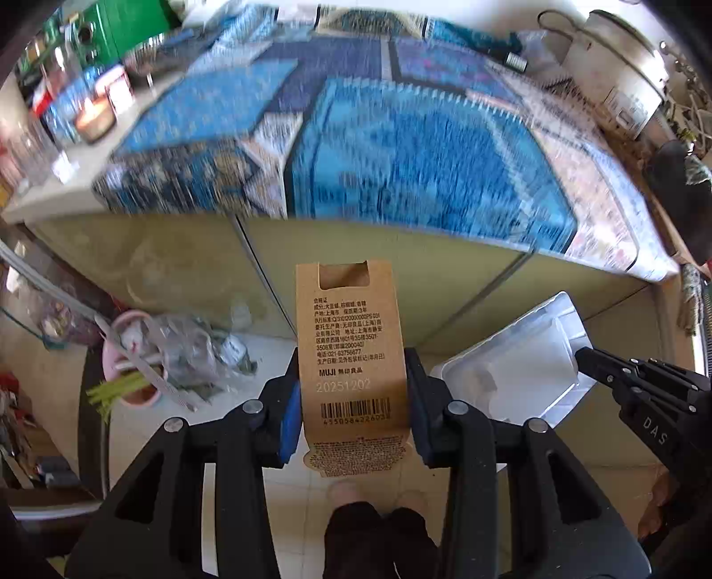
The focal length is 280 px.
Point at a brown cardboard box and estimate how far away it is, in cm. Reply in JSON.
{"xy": [352, 366], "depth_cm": 9.8}
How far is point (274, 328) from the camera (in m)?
0.765
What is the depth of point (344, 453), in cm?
10.0
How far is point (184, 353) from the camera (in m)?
0.633
